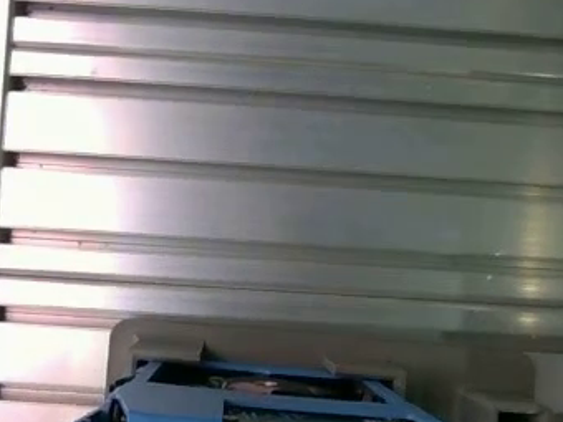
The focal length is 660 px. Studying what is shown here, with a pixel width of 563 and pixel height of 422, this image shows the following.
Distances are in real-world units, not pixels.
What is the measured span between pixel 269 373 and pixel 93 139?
149mm

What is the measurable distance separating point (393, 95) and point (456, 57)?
0.130ft

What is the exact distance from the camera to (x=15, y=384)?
1.058 feet

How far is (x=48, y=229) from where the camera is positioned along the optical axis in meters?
0.331

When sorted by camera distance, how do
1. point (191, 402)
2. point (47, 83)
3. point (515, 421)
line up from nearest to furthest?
point (191, 402), point (515, 421), point (47, 83)

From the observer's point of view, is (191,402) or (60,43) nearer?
(191,402)

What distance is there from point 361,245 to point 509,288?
0.081 m

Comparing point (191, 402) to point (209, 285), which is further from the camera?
point (209, 285)

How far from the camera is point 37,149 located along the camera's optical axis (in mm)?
334

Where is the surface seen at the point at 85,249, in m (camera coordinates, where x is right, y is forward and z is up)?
(-0.101, 0.331, -0.020)

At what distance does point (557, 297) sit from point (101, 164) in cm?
24.7

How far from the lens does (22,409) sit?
1.051 feet

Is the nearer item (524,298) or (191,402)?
(191,402)

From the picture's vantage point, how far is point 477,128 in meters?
0.352

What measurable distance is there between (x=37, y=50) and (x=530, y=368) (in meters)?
0.304

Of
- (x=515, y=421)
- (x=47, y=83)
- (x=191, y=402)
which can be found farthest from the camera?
(x=47, y=83)

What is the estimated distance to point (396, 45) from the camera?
1.156ft

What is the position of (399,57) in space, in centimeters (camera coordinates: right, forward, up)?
(6.2, 35.2, 8.0)

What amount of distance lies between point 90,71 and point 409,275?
0.197 m

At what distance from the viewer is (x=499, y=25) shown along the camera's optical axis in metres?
0.357

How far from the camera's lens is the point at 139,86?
0.341m

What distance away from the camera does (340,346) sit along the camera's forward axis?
335 millimetres

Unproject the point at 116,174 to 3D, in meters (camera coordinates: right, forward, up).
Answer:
(-0.085, 0.336, 0.019)
